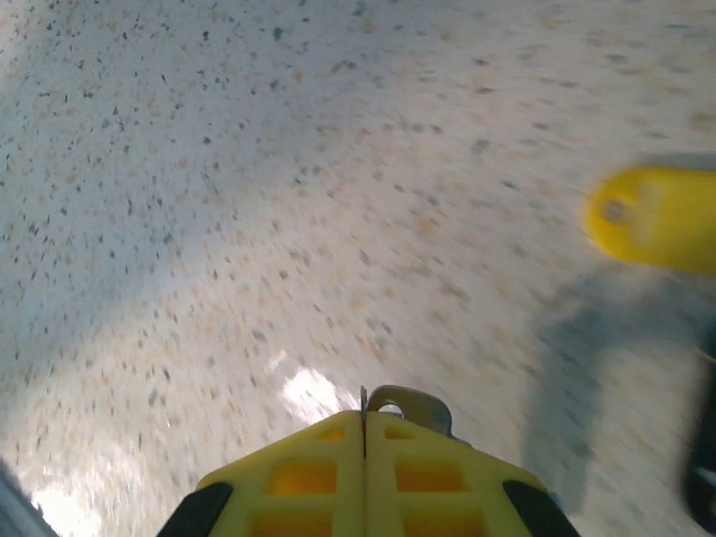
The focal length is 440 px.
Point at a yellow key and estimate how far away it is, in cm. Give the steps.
Location: (650, 215)
Edge pixels: (649, 263), (657, 167)
Apparent size = sqrt((657 - 649)^2 + (263 - 167)^2) = 96 px
True size: about 2.1 cm
Depth = focal length * true size / apparent size = 440 * 2.1 / 96 = 9.6 cm
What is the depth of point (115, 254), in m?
0.154
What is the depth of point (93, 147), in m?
0.160
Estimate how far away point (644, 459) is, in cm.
9.6
